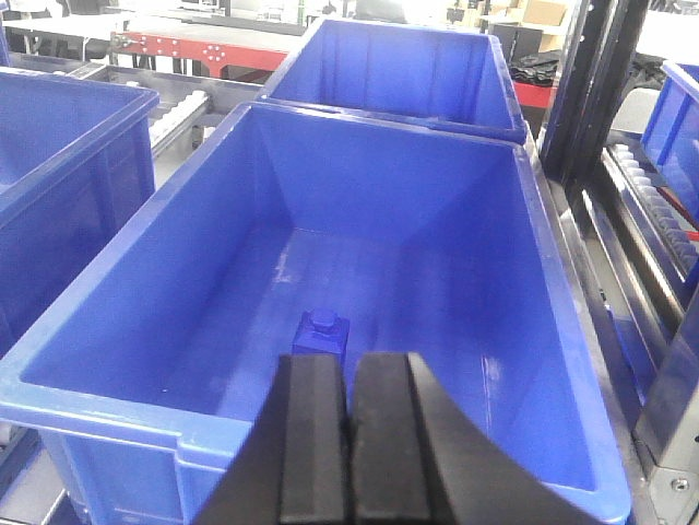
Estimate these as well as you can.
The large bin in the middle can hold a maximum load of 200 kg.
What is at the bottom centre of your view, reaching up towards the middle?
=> It is a pair of dark gripper fingers, most likely your own.
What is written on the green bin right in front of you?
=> The bin is blue, not green, and no writing is visible on it.
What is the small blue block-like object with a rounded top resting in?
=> It is resting inside the large bin in the middle.
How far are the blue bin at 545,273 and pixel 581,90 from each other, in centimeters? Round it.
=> 65 cm
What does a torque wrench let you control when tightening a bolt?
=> How much turning force is applied
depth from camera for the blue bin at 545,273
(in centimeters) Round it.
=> 43 cm
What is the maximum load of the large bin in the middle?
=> 200 kg
